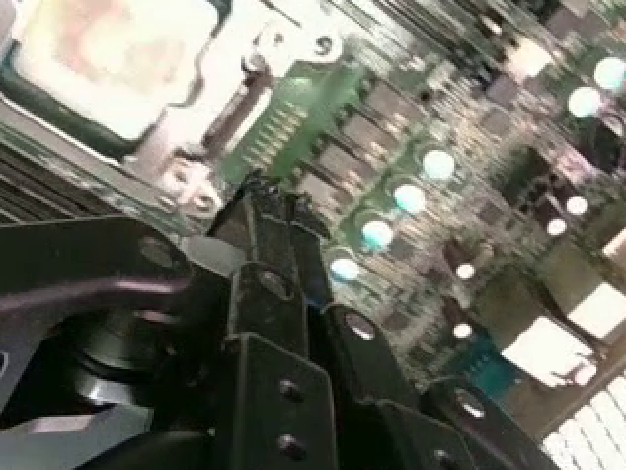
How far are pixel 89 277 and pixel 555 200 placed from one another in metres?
0.169

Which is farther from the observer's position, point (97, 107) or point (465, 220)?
point (465, 220)

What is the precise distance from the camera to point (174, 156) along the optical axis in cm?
21.6

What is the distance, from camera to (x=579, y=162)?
0.779 feet

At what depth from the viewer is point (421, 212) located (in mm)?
239

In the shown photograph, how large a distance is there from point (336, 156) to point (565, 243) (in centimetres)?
7.7

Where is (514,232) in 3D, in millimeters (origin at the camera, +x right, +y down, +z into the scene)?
(60, -1, 247)

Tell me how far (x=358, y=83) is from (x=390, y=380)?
120 millimetres

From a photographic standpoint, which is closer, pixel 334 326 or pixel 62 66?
pixel 334 326

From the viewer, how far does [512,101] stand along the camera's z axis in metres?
0.226

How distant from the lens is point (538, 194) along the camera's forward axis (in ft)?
0.755

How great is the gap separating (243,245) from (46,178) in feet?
0.334

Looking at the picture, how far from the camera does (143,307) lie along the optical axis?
4.08 inches

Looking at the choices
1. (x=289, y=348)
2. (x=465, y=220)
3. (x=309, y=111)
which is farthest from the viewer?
(x=465, y=220)

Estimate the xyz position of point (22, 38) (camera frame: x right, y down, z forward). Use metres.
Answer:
(-0.073, -0.050, 0.192)

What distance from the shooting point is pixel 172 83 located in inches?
8.00

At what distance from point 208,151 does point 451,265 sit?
0.266ft

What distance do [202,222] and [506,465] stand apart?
14.3cm

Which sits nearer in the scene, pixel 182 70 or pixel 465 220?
pixel 182 70

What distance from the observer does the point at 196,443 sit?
8.4 cm

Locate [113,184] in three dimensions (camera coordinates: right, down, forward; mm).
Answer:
(-58, -15, 223)

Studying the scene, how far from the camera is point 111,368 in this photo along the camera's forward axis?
0.345 feet

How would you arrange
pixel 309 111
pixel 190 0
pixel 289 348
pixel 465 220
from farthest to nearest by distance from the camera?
pixel 465 220 → pixel 309 111 → pixel 190 0 → pixel 289 348
